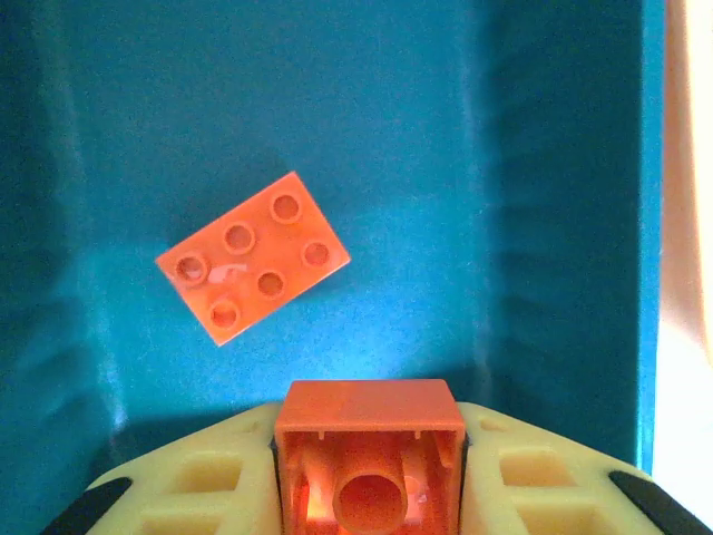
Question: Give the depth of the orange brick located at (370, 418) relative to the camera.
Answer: approx. 7.1 centimeters

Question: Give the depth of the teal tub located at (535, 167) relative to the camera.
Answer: approx. 13.2 centimeters

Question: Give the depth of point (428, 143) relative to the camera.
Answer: approx. 14.9 centimeters

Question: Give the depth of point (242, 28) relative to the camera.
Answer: approx. 13.5 centimeters

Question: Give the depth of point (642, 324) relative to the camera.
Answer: approx. 10.2 centimeters

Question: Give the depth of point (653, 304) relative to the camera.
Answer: approx. 10.1 centimeters

